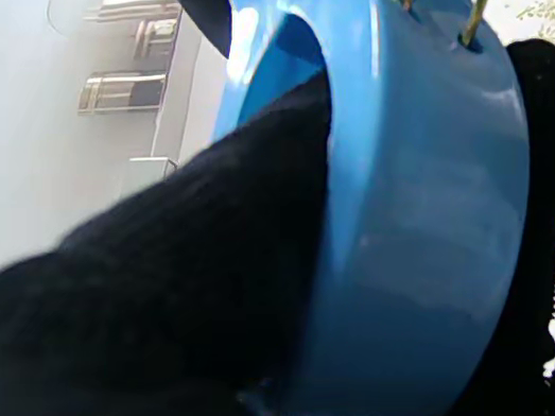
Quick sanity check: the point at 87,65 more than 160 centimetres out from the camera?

No

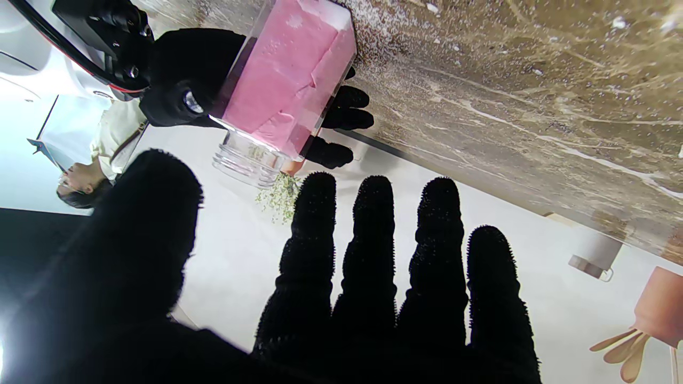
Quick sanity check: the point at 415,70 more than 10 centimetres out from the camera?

Yes

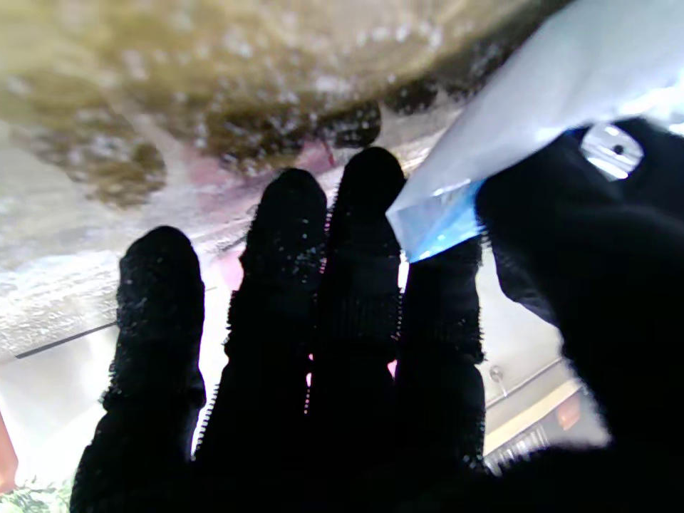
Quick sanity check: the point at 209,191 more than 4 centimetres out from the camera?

Yes

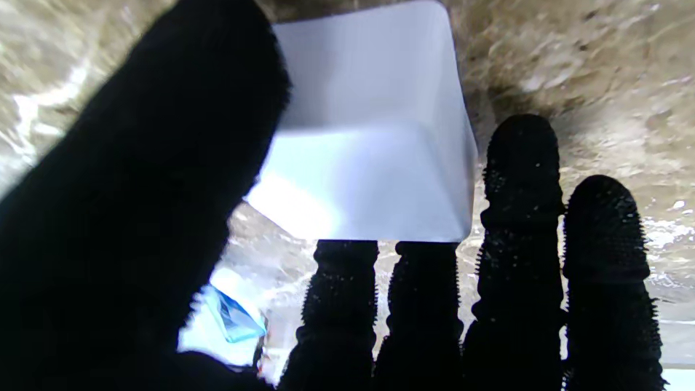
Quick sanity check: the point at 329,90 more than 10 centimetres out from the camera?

No

